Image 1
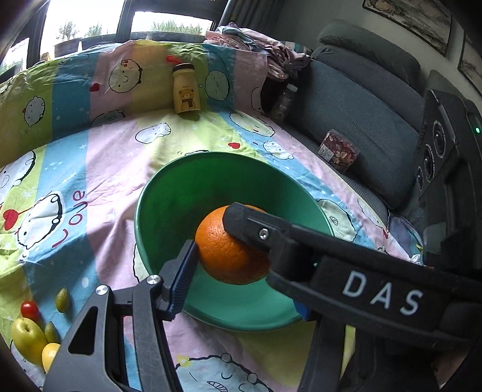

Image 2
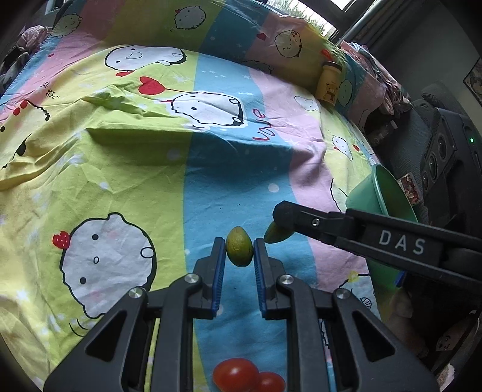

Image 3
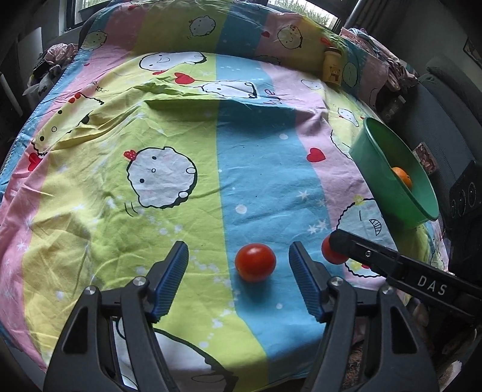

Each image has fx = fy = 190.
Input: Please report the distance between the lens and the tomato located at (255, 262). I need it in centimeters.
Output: Approximately 13.1 centimetres
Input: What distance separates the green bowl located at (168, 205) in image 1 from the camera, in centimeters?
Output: Approximately 18.9 centimetres
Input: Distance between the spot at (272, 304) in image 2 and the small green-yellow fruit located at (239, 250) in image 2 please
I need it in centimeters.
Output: Approximately 5.3 centimetres
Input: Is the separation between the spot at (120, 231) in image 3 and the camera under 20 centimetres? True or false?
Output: True
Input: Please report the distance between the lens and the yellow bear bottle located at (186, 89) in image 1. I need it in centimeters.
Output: Approximately 39.4 centimetres
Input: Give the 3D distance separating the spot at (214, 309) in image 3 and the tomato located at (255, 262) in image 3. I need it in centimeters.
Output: Approximately 5.1 centimetres
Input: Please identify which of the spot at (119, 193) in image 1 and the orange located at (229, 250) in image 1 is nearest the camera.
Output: The orange located at (229, 250) in image 1
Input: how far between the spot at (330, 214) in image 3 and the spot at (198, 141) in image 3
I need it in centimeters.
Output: Approximately 17.8 centimetres
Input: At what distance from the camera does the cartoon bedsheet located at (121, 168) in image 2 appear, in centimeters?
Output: Approximately 13.0 centimetres
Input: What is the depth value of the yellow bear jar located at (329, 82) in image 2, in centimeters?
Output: Approximately 42.1 centimetres
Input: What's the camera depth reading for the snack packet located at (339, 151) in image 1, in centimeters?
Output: Approximately 51.8 centimetres
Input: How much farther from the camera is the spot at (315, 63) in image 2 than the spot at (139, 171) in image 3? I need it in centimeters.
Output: 26.8 centimetres
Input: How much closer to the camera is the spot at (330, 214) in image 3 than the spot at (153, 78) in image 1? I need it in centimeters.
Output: 17.9 centimetres
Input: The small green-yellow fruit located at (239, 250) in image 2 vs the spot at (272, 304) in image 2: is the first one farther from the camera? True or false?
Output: True
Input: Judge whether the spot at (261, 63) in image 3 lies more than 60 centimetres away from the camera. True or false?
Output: False
